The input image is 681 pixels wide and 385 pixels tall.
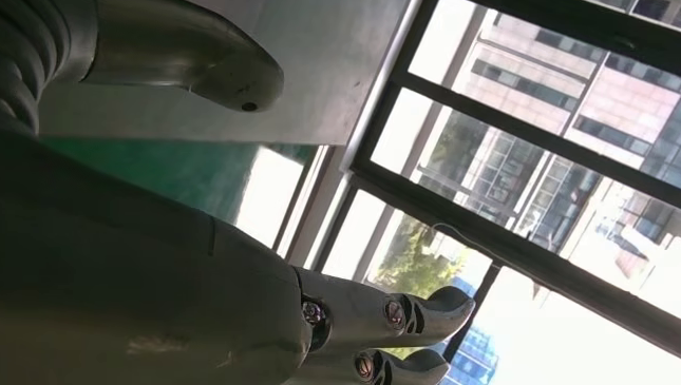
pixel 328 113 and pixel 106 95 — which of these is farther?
pixel 328 113

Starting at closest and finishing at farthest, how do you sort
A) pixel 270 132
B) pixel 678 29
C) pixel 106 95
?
pixel 106 95 → pixel 270 132 → pixel 678 29

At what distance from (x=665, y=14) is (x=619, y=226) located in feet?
3.22

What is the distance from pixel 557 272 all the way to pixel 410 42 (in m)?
1.44

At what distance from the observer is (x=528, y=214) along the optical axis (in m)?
2.32

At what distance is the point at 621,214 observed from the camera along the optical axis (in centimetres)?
212.9

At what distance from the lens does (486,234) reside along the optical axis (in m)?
2.40

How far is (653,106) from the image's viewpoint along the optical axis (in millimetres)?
2053

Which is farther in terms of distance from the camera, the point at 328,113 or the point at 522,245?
the point at 522,245

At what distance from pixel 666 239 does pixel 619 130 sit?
0.55 metres

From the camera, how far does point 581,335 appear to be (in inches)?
87.04

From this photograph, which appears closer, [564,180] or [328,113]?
[328,113]

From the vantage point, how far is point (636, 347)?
6.888ft

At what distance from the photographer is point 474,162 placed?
7.988ft

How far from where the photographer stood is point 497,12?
2.30 meters

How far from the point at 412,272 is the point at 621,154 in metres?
1.22

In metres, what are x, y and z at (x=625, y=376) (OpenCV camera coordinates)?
(1.363, 0.879, 2.130)

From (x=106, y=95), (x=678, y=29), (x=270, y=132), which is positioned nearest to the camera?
(x=106, y=95)

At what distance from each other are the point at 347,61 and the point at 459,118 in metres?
1.96

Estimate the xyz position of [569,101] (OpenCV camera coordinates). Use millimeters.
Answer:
(1132, -448, 2207)

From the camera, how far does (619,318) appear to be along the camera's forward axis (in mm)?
2076

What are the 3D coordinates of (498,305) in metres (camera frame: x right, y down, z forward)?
(0.836, 0.596, 2.381)

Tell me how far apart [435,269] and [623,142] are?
1.13 metres
